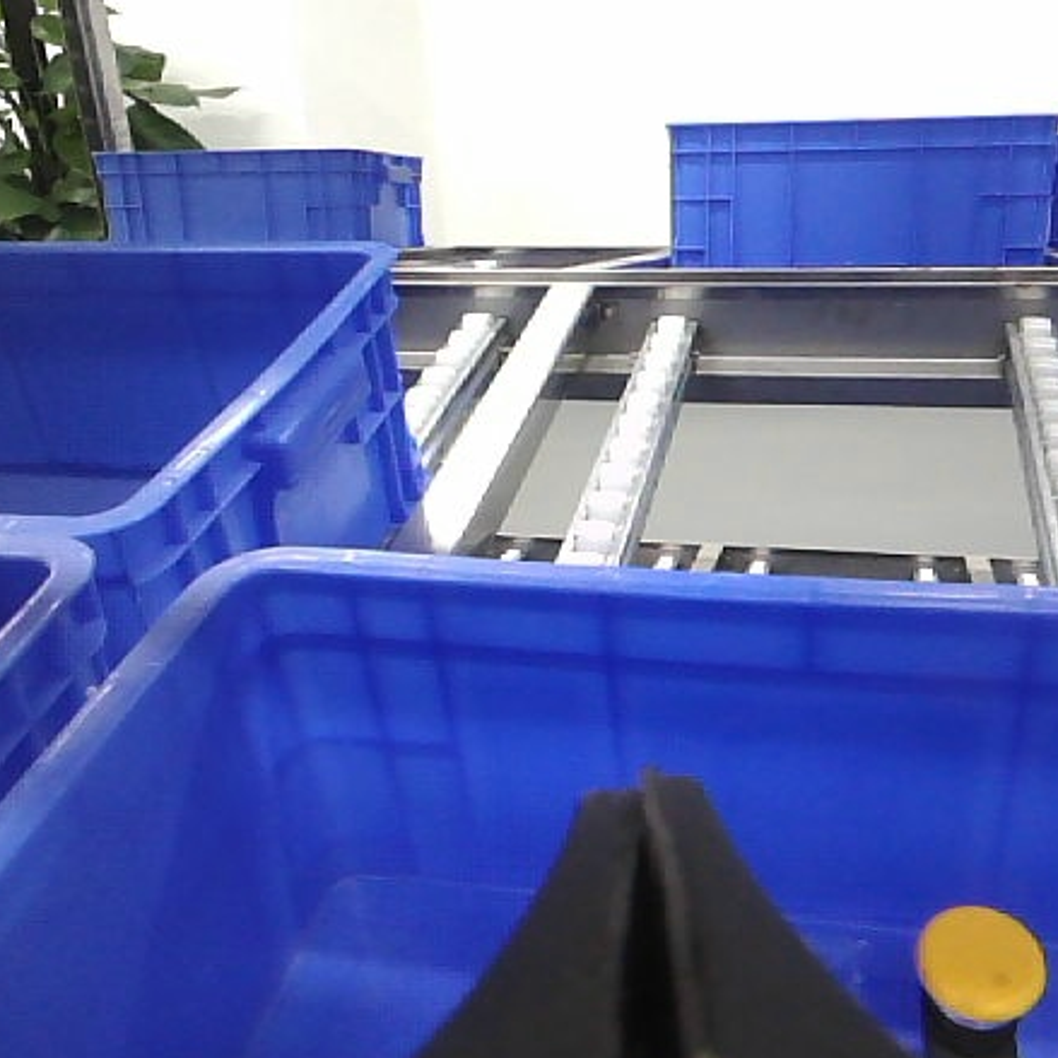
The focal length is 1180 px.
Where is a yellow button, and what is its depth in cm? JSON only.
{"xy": [982, 970], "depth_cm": 36.5}
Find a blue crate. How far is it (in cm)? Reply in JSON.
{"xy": [950, 191], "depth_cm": 136.4}
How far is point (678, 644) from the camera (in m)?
0.409
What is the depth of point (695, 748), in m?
0.434
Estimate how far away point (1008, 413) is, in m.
1.037
